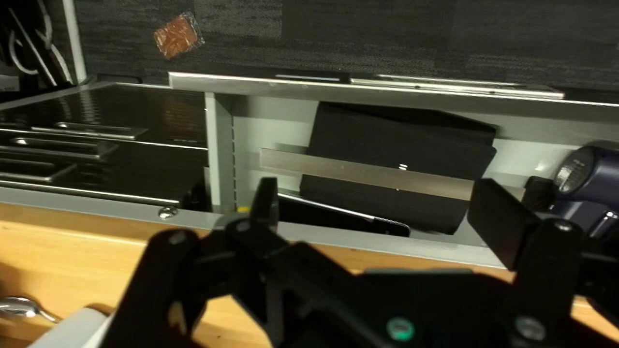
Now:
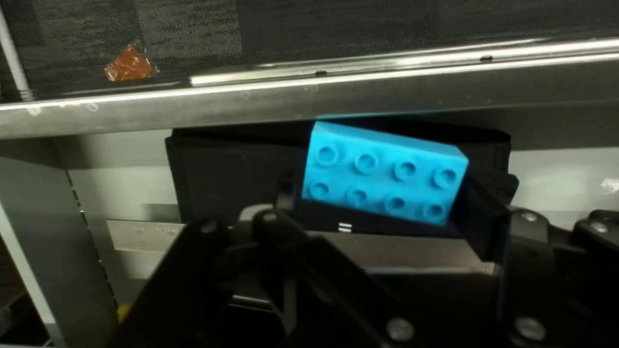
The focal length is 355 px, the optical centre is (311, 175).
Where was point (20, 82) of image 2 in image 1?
[73, 32]
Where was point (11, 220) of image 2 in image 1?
[219, 139]
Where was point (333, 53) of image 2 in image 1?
[359, 50]
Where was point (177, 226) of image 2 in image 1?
[294, 159]
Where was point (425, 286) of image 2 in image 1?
on the gripper
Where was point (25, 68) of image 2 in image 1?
[79, 20]
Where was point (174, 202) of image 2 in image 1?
[294, 144]
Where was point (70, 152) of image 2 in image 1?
[237, 105]
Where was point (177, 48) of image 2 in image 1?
[223, 24]
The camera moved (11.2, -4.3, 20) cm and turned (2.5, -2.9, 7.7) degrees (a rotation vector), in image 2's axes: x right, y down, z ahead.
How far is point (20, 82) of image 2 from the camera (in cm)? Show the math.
Match in image 1: (73, 32)
Lens distortion: small
With the camera's turn undone = (73, 32) rotated by (-2.5, 2.9, -7.7) degrees = (86, 84)
Parallax in x = 86 - 20 = 66 px
Pixels from centre = 86 - 311 = -225 px
Depth = (focal length * move right - pixels from centre * move ahead) / parallax = (355 * 11.2 - (-225) * 20) / 66 = (3976 - (-4500)) / 66 = 8476 / 66 = 128.4 cm
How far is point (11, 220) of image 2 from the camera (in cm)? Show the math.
Match in image 1: (219, 139)
Lens distortion: small
With the camera's turn undone = (219, 139) rotated by (-2.5, 2.9, -7.7) degrees = (235, 166)
Parallax in x = 235 - 11 = 224 px
Pixels from centre = 235 - 311 = -76 px
Depth = (focal length * move right - pixels from centre * move ahead) / parallax = (355 * 11.2 - (-76) * 20) / 224 = (3976 - (-1520)) / 224 = 5496 / 224 = 24.5 cm
